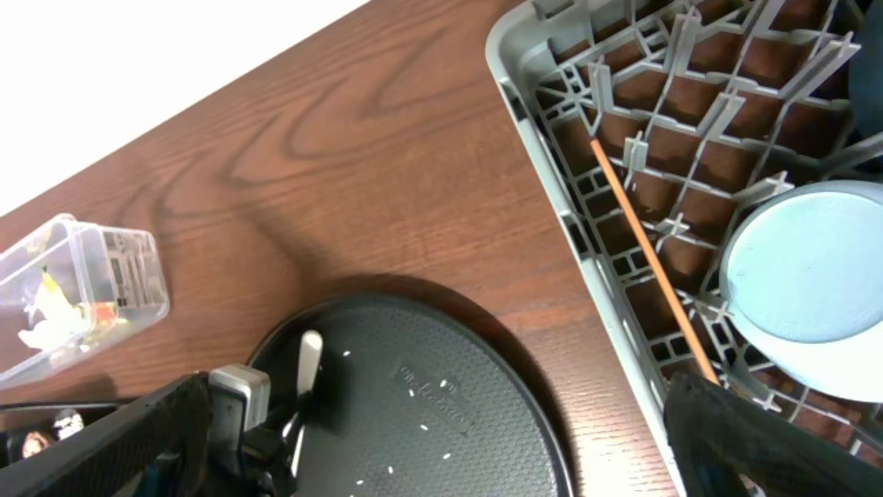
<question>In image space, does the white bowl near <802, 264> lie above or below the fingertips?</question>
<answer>above</answer>
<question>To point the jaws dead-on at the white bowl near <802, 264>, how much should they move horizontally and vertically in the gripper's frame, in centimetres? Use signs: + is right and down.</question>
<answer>18.8, 3.3</answer>
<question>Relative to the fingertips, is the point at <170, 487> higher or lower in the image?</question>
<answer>lower</answer>
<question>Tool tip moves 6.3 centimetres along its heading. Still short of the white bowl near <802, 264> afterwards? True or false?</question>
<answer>true</answer>
